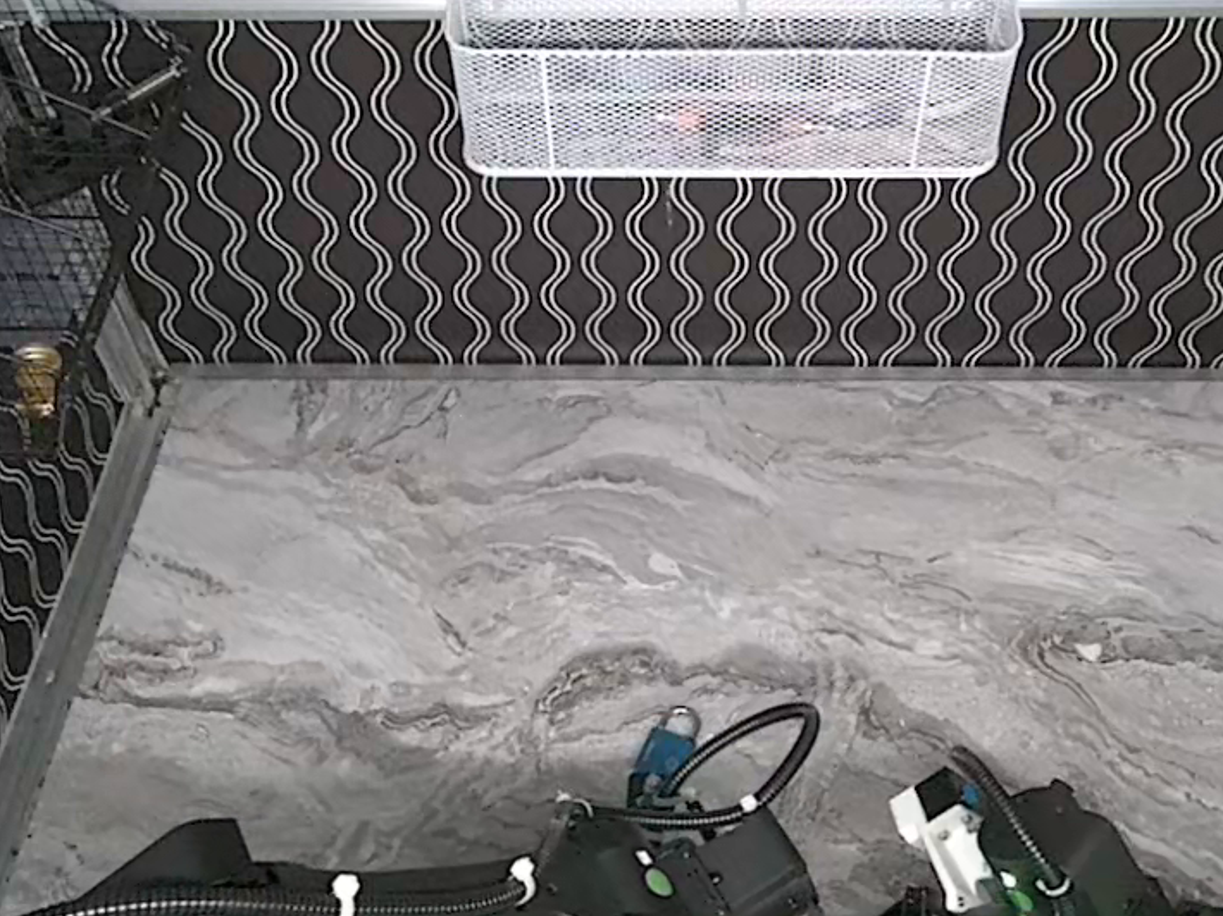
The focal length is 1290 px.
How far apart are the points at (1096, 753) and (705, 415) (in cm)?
45.5
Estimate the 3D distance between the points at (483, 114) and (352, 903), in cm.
59.1
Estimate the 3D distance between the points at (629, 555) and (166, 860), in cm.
63.9
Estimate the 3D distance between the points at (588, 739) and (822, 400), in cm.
40.5
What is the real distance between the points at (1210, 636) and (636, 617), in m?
0.47
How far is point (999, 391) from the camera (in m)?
1.22
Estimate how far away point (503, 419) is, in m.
1.20
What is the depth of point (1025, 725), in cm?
99.3
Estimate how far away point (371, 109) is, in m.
1.06
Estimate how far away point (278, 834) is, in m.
0.95
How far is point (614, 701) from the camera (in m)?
1.01
